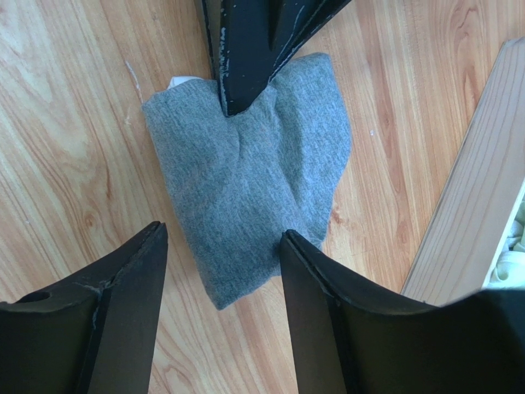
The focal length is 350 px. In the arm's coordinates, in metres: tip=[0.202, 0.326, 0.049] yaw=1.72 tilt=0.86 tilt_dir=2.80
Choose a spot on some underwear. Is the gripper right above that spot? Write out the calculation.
Underwear: at (250, 185)
Going straight down, the gripper lands at: (224, 236)
Gap right in the image ≈ 0.012 m
Gap up in the image ≈ 0.020 m
Image right, in the arm's axes = (cos(yaw), sin(yaw)) = (cos(1.72), sin(1.72)) = (-0.149, 0.989)
Image up, in the arm's axes = (-sin(yaw), cos(yaw)) = (-0.989, -0.149)
Move = gap right · image right + gap up · image up = 0.012 · (-0.149, 0.989) + 0.020 · (-0.989, -0.149) = (-0.022, 0.009) m
New position = tip + move = (0.202, 0.326) + (-0.022, 0.009) = (0.180, 0.335) m
Length of the move = √((-0.022)² + 0.009²) = 0.024 m
Lined up (within 0.02 m)? 0.024 ≥ 0.02, so no
